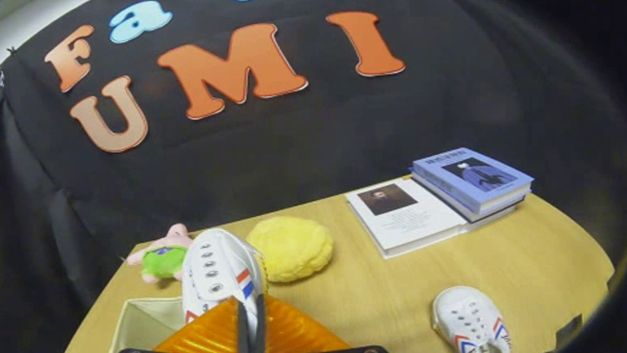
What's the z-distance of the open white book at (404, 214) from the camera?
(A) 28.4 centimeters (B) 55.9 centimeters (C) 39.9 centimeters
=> (B) 55.9 centimeters
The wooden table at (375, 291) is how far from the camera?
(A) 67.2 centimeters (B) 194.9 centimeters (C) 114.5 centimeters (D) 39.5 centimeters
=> (D) 39.5 centimeters
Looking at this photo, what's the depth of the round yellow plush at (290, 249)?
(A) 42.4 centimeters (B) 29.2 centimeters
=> (A) 42.4 centimeters
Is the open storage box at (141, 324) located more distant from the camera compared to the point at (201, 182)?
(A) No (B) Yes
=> (A) No
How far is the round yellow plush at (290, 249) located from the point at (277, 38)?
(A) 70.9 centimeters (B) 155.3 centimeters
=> (A) 70.9 centimeters
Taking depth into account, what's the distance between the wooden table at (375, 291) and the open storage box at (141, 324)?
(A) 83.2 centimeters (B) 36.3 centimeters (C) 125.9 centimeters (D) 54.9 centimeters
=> (B) 36.3 centimeters
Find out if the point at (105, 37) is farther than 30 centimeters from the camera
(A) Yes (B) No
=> (A) Yes
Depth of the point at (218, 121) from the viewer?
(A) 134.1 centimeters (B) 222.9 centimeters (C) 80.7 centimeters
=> (C) 80.7 centimeters
